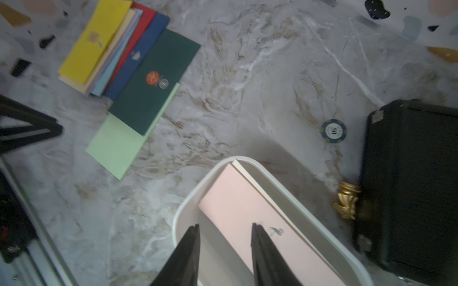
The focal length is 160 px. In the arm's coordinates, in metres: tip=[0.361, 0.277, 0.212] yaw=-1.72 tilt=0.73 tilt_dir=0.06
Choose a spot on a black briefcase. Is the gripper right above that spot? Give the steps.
Black briefcase: at (406, 222)
Going straight down, the gripper lands at: (243, 206)
Gap right in the picture ≈ 0.190 m
Gap up in the picture ≈ -0.012 m
Picture right, in the arm's axes = (cos(yaw), sin(yaw)) = (cos(-1.72), sin(-1.72)) = (-0.149, -0.989)
Picture up, in the arm's axes = (-sin(yaw), cos(yaw)) = (0.989, -0.149)
Move = gap right × picture right + gap up × picture up = 0.190 × (-0.149, -0.989) + (-0.012) × (0.989, -0.149) = (-0.040, -0.186) m
Target = tip + move = (0.361, 0.277) + (-0.040, -0.186) = (0.321, 0.091) m
Distance to move = √((-0.040)² + (-0.186)²) = 0.190 m
Lined up (within 0.02 m)? 0.190 ≥ 0.02, so no
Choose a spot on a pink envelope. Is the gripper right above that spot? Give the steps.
Pink envelope: at (234, 206)
Going straight down, the gripper lands at: (243, 206)
Gap right in the picture ≈ -0.013 m
Gap up in the picture ≈ 0.000 m
Picture right, in the arm's axes = (cos(yaw), sin(yaw)) = (cos(-1.72), sin(-1.72)) = (-0.149, -0.989)
Picture up, in the arm's axes = (-sin(yaw), cos(yaw)) = (0.989, -0.149)
Move = gap right × picture right + gap up × picture up = -0.013 × (-0.149, -0.989) + 0.000 × (0.989, -0.149) = (0.002, 0.013) m
Target = tip + move = (0.361, 0.277) + (0.002, 0.013) = (0.363, 0.290) m
Distance to move = √(0.002² + 0.013²) = 0.013 m
Lined up (within 0.02 m)? 0.013 < 0.02, so yes
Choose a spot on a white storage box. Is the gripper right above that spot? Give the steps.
White storage box: at (223, 270)
Going straight down, the gripper lands at: (243, 206)
Gap right in the picture ≈ -0.040 m
Gap up in the picture ≈ -0.101 m
Picture right, in the arm's axes = (cos(yaw), sin(yaw)) = (cos(-1.72), sin(-1.72)) = (-0.149, -0.989)
Picture up, in the arm's axes = (-sin(yaw), cos(yaw)) = (0.989, -0.149)
Move = gap right × picture right + gap up × picture up = -0.040 × (-0.149, -0.989) + (-0.101) × (0.989, -0.149) = (-0.094, 0.055) m
Target = tip + move = (0.361, 0.277) + (-0.094, 0.055) = (0.267, 0.332) m
Distance to move = √((-0.094)² + 0.055²) = 0.109 m
Lined up (within 0.02 m)? 0.109 ≥ 0.02, so no
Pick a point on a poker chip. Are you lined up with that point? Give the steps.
Poker chip: at (333, 130)
Going straight down, the gripper lands at: (243, 206)
Gap right in the picture ≈ 0.152 m
Gap up in the picture ≈ 0.114 m
Picture right, in the arm's axes = (cos(yaw), sin(yaw)) = (cos(-1.72), sin(-1.72)) = (-0.149, -0.989)
Picture up, in the arm's axes = (-sin(yaw), cos(yaw)) = (0.989, -0.149)
Move = gap right × picture right + gap up × picture up = 0.152 × (-0.149, -0.989) + 0.114 × (0.989, -0.149) = (0.090, -0.167) m
Target = tip + move = (0.361, 0.277) + (0.090, -0.167) = (0.451, 0.110) m
Distance to move = √(0.090² + (-0.167)²) = 0.190 m
Lined up (within 0.02 m)? 0.190 ≥ 0.02, so no
